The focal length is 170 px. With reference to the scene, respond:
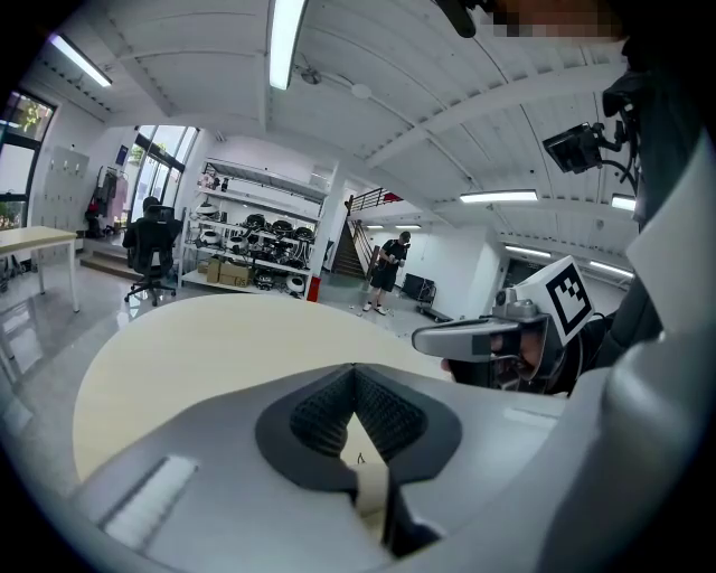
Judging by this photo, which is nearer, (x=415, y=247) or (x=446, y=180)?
(x=446, y=180)

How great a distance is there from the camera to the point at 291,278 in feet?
8.70

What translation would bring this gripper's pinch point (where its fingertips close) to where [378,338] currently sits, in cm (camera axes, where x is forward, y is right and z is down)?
(58.9, 10.2, 19.0)

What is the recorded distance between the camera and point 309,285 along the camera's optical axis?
2595mm

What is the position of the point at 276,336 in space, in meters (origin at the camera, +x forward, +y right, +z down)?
(0.506, -0.247, 0.176)

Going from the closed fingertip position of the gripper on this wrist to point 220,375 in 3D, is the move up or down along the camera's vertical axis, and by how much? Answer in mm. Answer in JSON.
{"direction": "down", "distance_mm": 148}

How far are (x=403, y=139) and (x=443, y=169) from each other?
0.97m

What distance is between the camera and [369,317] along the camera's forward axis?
3261 mm

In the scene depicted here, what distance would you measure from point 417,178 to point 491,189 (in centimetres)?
142.3

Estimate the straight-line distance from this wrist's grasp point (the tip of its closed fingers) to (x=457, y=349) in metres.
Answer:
0.09

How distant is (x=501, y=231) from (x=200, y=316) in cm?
564.6

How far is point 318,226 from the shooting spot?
2748mm

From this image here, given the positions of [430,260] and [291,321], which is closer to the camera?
[291,321]

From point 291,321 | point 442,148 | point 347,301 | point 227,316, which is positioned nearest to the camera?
point 227,316

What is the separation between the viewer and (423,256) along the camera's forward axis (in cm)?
523.7

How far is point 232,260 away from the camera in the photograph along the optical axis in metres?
2.13

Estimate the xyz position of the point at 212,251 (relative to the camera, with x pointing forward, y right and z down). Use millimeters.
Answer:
(1898, -1938, -427)

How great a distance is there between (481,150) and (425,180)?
4.746ft

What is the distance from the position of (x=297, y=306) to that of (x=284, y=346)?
34.3 cm

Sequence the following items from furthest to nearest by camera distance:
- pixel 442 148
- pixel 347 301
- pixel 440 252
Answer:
pixel 440 252
pixel 347 301
pixel 442 148

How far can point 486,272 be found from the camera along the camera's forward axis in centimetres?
400.0

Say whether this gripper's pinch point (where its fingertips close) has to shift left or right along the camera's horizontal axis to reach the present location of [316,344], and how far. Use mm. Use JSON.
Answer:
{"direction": "left", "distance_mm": 131}

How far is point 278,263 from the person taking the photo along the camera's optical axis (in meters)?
2.38

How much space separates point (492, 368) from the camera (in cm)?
12.3

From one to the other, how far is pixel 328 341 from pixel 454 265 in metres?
4.85

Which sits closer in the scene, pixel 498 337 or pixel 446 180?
pixel 498 337

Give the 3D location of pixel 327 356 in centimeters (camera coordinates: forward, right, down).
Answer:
(48.5, -7.9, 22.6)
